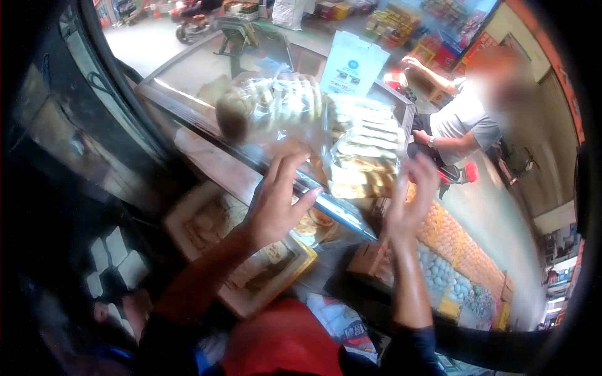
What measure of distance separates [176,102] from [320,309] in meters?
1.271

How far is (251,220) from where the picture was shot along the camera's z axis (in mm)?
270

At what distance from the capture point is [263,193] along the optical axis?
0.273 meters

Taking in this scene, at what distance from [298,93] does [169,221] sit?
2.464 feet

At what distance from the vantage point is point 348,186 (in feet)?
1.082

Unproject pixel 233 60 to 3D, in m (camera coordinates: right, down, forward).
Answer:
(-0.294, -0.615, 0.718)

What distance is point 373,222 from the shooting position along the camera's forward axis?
35.9 centimetres

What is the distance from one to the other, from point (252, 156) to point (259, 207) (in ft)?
0.425

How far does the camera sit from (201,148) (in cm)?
70.2

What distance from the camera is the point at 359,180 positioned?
330 mm

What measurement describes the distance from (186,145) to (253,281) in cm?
69.9

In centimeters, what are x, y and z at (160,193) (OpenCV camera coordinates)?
(-55.1, 1.2, 64.3)

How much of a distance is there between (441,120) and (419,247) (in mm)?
756

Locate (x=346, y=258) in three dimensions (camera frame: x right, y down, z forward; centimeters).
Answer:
(36.7, 49.4, 131.9)

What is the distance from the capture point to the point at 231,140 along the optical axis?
0.354 metres

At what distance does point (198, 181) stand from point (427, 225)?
1211 mm

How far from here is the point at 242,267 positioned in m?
0.862

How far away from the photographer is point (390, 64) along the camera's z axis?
2.118 m
